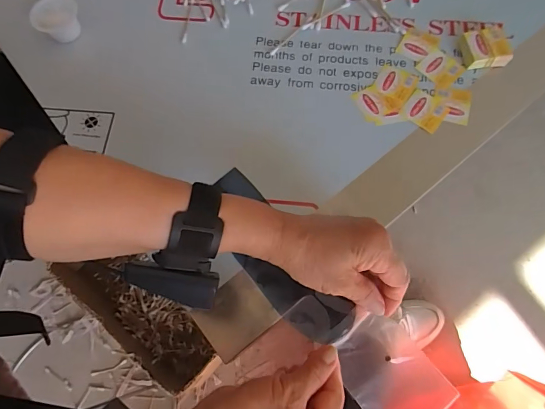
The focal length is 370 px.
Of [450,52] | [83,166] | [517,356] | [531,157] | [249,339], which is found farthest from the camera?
[531,157]

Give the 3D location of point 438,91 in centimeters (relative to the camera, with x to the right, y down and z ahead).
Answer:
(18.5, -12.6, 41.7)

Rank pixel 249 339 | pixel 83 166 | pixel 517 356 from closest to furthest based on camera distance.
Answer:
pixel 83 166 → pixel 249 339 → pixel 517 356

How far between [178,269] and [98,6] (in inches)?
15.26

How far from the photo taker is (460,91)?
1.364 ft

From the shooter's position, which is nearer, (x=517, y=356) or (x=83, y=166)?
(x=83, y=166)

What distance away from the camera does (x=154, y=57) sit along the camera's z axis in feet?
1.45

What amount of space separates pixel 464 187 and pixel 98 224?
0.89 m

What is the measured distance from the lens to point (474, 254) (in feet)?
2.64

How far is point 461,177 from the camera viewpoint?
0.92 m

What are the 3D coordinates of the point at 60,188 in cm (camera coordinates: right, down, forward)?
(-12.6, -1.0, 22.3)

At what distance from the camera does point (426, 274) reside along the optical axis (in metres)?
0.81

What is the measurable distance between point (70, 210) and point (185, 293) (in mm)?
104

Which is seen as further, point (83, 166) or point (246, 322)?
point (246, 322)

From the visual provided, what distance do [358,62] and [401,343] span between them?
19.57 inches

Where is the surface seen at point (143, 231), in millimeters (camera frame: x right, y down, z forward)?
(-87, 18, 252)

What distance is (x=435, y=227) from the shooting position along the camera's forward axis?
0.83 m

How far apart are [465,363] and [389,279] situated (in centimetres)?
60.4

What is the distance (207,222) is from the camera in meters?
0.26

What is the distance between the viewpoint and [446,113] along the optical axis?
40.8 centimetres

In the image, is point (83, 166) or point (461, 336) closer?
point (83, 166)

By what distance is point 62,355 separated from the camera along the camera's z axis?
74.9cm

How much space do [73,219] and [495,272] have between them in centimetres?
82.7
